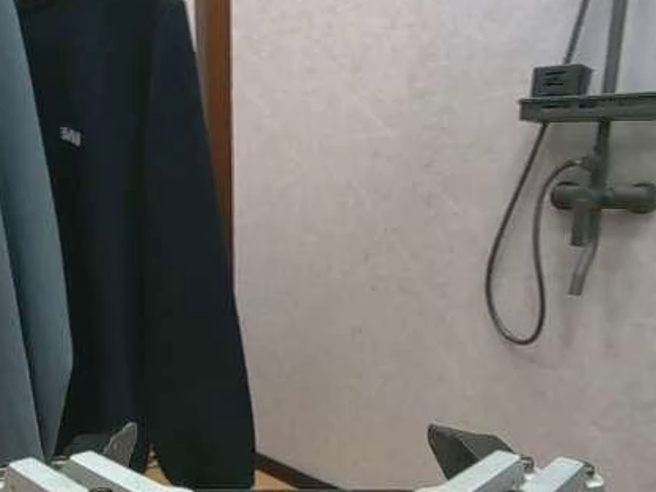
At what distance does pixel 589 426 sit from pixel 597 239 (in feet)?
1.336

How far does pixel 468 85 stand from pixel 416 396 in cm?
76.4

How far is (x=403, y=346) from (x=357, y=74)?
70.5 centimetres

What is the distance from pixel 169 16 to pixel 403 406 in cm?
126.9

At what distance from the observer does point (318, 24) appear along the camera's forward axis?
1.687 metres

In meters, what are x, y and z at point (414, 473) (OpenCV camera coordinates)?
(0.227, 0.603, 1.619)

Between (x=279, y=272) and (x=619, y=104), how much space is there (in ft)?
3.277

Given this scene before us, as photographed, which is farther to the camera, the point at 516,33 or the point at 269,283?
the point at 269,283

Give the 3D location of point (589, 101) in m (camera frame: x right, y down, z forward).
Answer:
(0.465, -0.258, 1.191)

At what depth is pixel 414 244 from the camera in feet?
5.134

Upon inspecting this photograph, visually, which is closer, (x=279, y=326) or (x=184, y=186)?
(x=184, y=186)

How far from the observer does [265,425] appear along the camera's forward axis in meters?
1.917

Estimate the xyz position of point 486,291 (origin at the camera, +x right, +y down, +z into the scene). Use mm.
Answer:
(359, 107, 1456)

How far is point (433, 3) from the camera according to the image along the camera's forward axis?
58.42 inches

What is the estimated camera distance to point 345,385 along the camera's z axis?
1730mm

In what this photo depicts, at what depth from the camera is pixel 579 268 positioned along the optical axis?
125.1 cm

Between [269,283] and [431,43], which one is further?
[269,283]

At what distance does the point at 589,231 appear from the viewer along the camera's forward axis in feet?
4.055

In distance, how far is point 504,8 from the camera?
1390 millimetres

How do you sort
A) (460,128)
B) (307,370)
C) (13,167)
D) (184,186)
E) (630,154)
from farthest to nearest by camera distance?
(307,370), (460,128), (630,154), (184,186), (13,167)

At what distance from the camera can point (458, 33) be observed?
1.453 metres

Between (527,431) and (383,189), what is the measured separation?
67.1cm

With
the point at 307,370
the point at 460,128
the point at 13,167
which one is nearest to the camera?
the point at 13,167
